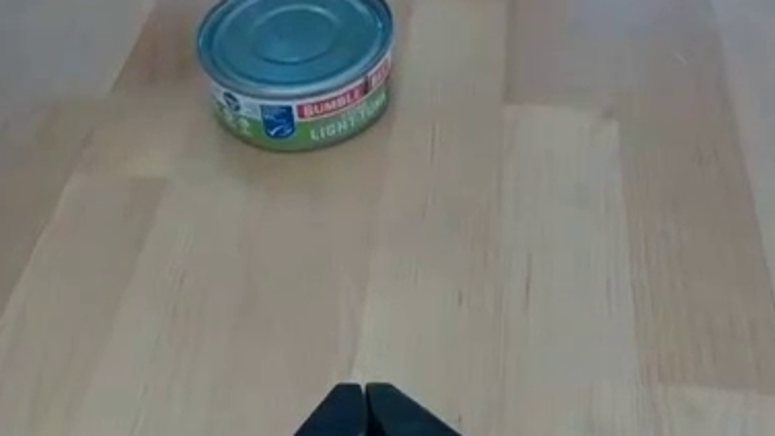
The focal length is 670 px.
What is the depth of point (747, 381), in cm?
20.4
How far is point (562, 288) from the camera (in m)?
0.229
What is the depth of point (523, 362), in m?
0.216
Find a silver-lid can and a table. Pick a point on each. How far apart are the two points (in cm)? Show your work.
Silver-lid can: pixel (294, 60), depth ≈ 27.0 cm
Table: pixel (623, 233), depth ≈ 23.9 cm
Offset in the image plane ≈ 14.0 cm
Depth offset = 27.0 − 23.9 = 3.1 cm
Total distance = √(offset in the image plane² + depth offset²) = √(14.0² + 3.1²) = 14.3 cm
